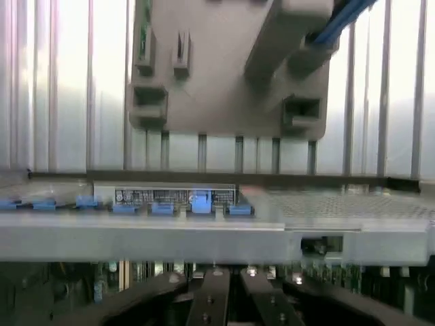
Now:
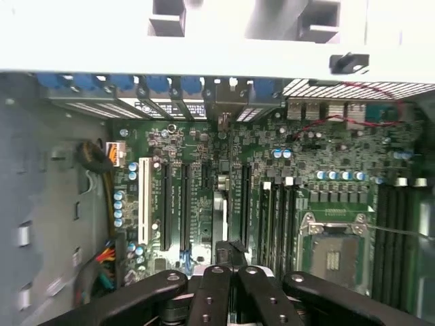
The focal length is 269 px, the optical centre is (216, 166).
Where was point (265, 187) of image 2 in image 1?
hidden
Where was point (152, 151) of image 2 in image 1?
hidden
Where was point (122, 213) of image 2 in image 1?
hidden
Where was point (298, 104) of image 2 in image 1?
hidden
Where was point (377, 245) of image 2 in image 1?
out of view
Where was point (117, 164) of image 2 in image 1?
hidden
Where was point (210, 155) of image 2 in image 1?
hidden
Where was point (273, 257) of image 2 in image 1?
out of view
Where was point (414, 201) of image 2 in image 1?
[398, 286]
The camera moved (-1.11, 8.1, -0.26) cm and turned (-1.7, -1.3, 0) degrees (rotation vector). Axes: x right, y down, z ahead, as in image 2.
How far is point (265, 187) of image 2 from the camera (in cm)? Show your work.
Match in image 1: hidden, so can't triangulate
Depth by eye ≈ 25.9 cm
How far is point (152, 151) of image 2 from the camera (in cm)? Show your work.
Match in image 1: hidden, so can't triangulate
Depth by eye ≈ 27.5 cm
